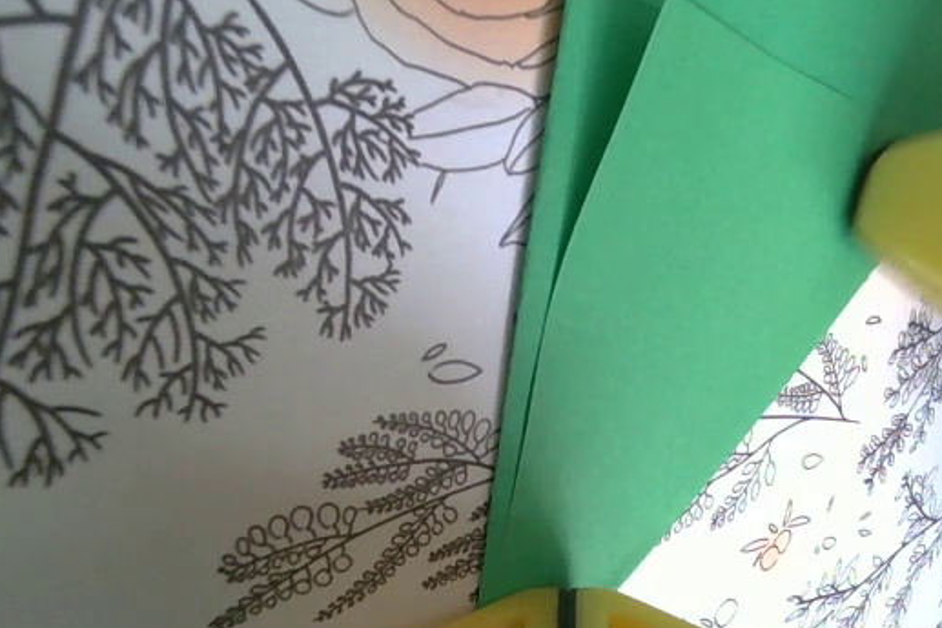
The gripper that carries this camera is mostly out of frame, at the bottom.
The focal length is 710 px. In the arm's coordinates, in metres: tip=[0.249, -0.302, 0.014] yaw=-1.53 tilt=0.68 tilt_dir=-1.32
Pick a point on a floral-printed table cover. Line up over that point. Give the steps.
Floral-printed table cover: at (250, 144)
Going straight down, the gripper lands at: (555, 615)
Offset right in the image: about -0.031 m
Offset up in the image: about 0.062 m
Image right, in the arm's axes = (cos(yaw), sin(yaw)) = (cos(-1.53), sin(-1.53)) = (0.041, -0.999)
Image up, in the arm's axes = (-sin(yaw), cos(yaw)) = (0.999, 0.041)
Move = offset right * image right + offset up * image up = -0.031 * (0.041, -0.999) + 0.062 * (0.999, 0.041) = (0.061, 0.034) m
Target = tip + move = (0.249, -0.302) + (0.061, 0.034) = (0.310, -0.268) m
Length of the move = sqrt(0.061^2 + 0.034^2) = 0.070 m
Already lined up (within 0.02 m)? 0.070 >= 0.02, so no
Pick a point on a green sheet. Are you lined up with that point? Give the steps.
Green sheet: at (693, 263)
Going straight down, the gripper lands at: (555, 615)
Offset right in the image: about 0.021 m
Offset up in the image: about 0.046 m
Image right, in the arm's axes = (cos(yaw), sin(yaw)) = (cos(-1.53), sin(-1.53)) = (0.041, -0.999)
Image up, in the arm's axes = (-sin(yaw), cos(yaw)) = (0.999, 0.041)
Move = offset right * image right + offset up * image up = 0.021 * (0.041, -0.999) + 0.046 * (0.999, 0.041) = (0.047, -0.019) m
Target = tip + move = (0.249, -0.302) + (0.047, -0.019) = (0.296, -0.321) m
Length of the move = sqrt(0.047^2 + (-0.019)^2) = 0.051 m
Lined up (within 0.02 m)? 0.051 >= 0.02, so no
